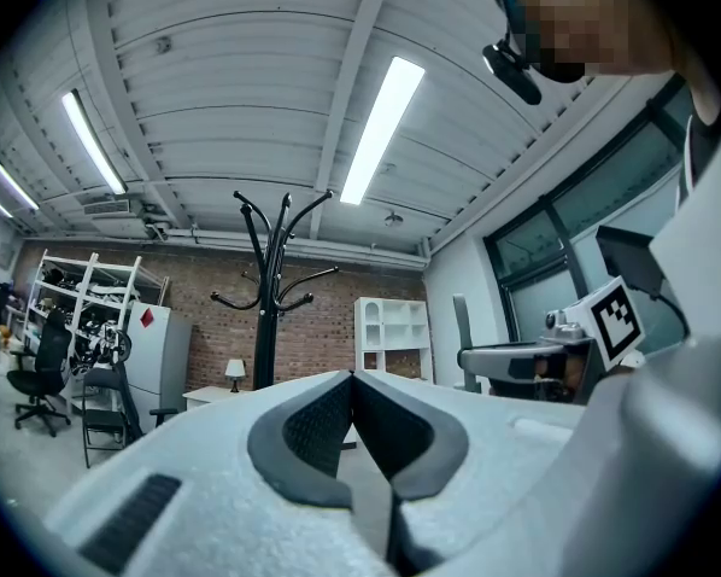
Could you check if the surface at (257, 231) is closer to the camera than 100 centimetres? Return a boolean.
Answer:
False
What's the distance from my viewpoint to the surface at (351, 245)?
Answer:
Depth: 231.9 centimetres.
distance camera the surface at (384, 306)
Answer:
The depth is 238.6 centimetres.
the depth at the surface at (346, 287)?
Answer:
About 257.4 centimetres from the camera.
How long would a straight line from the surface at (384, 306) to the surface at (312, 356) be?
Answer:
About 111.8 centimetres apart.
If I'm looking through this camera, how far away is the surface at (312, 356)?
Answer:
Its depth is about 215.7 centimetres.
